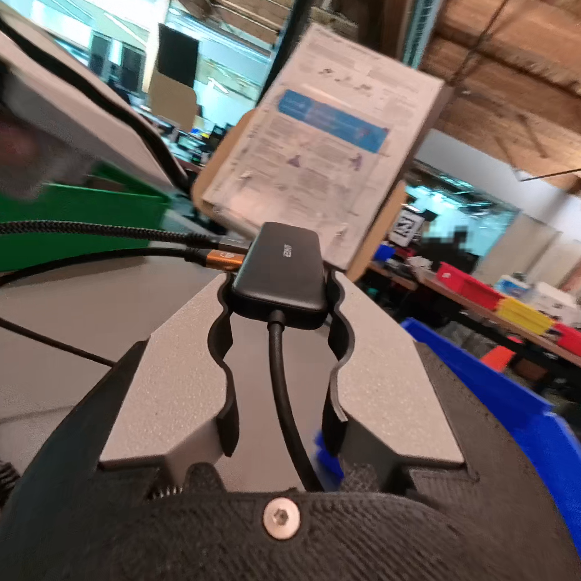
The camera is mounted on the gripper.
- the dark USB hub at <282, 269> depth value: 14.0 centimetres
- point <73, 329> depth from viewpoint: 28.5 centimetres
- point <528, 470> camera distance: 6.0 centimetres
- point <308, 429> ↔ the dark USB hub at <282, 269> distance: 23.3 centimetres
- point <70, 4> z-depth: 500.3 centimetres
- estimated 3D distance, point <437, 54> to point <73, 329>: 601.0 centimetres
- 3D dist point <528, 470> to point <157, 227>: 50.5 centimetres
